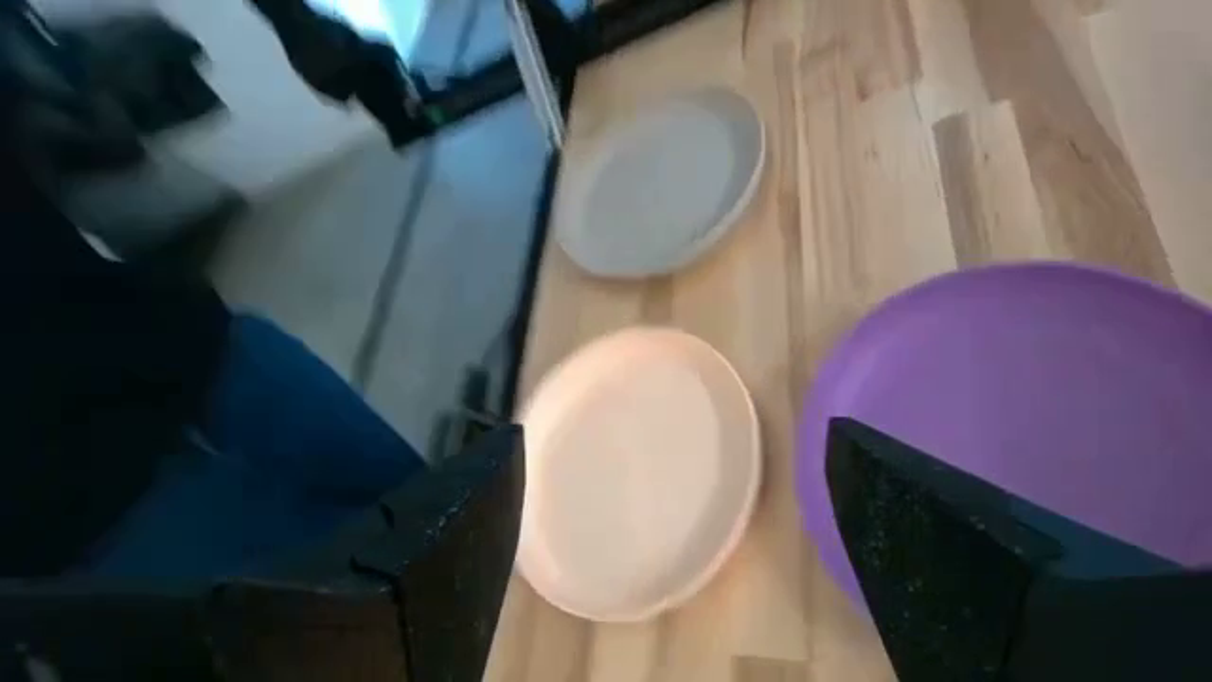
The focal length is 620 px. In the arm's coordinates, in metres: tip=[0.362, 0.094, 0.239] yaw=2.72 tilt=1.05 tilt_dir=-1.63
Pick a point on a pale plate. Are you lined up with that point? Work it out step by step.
Pale plate: pixel (637, 415)
Going straight down, the gripper lands at: (920, 633)
Gap right in the image ≈ -0.142 m
Gap up in the image ≈ 0.147 m
Image right, in the arm's axes = (cos(yaw), sin(yaw)) = (cos(2.72), sin(2.72)) = (-0.912, 0.409)
Image up, in the arm's axes = (-sin(yaw), cos(yaw)) = (-0.409, -0.912)
Move = gap right × image right + gap up × image up = -0.142 × (-0.912, 0.409) + 0.147 × (-0.409, -0.912) = (0.069, -0.192) m
Target = tip + move = (0.362, 0.094) + (0.069, -0.192) = (0.431, -0.098) m
Length of the move = √(0.069² + (-0.192)²) = 0.204 m
Lined up (within 0.02 m)? 0.204 ≥ 0.02, so no
